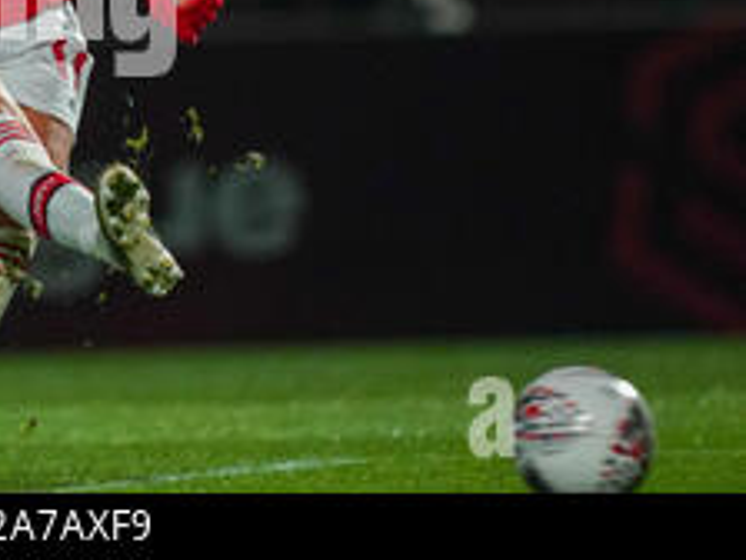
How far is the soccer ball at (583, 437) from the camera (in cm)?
1314.1
